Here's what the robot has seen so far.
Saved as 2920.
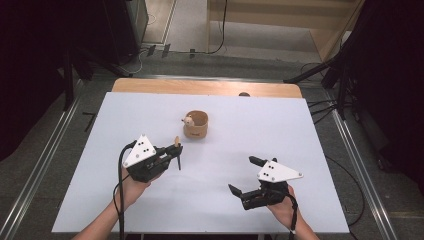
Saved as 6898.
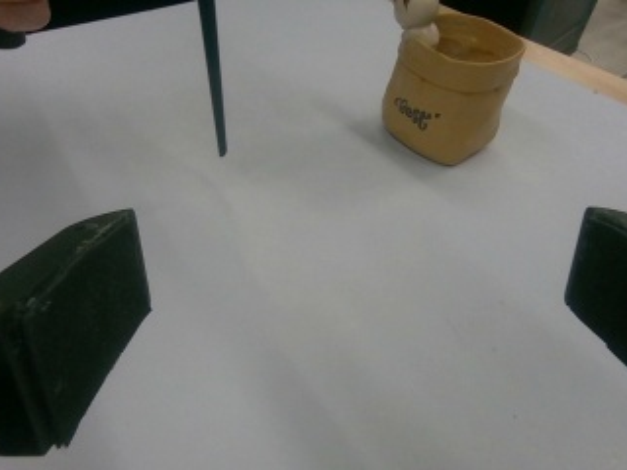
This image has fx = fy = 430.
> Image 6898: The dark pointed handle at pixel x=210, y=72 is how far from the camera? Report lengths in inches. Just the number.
8.8
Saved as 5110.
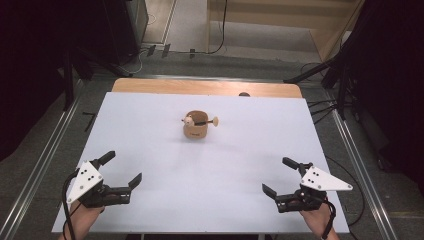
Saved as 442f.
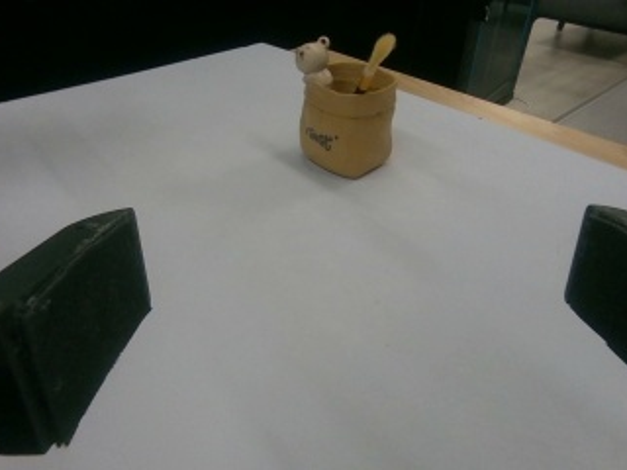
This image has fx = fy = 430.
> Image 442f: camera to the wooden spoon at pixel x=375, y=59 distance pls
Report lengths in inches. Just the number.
10.8
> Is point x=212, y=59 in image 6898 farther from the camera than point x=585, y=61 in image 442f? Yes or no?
no
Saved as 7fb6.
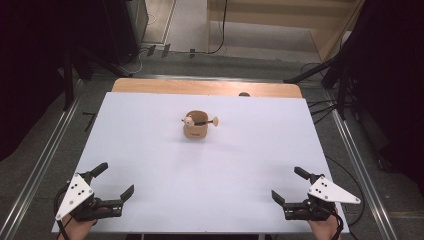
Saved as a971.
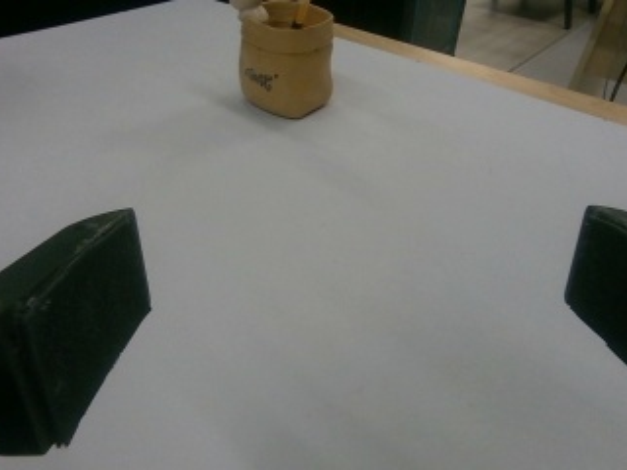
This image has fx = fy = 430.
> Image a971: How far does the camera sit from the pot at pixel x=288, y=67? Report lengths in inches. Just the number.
13.6
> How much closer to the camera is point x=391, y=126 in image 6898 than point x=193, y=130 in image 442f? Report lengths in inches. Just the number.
5.6
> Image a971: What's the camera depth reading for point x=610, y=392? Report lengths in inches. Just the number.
7.4
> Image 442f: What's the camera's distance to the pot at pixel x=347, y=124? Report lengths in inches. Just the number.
13.4
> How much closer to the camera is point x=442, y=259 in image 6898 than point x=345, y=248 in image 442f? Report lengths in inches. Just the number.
2.4
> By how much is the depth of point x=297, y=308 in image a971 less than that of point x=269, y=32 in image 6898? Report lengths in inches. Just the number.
9.2
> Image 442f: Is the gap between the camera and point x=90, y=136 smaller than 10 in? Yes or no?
no
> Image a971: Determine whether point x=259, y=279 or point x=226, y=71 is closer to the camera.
point x=259, y=279
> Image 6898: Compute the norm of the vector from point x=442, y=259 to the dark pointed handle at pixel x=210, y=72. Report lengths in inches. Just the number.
6.4
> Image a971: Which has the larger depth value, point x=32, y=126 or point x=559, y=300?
point x=32, y=126
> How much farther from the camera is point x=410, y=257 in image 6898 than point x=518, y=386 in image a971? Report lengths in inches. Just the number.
2.1
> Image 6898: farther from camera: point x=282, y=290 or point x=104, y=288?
point x=282, y=290
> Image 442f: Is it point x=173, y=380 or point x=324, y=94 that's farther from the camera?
point x=324, y=94
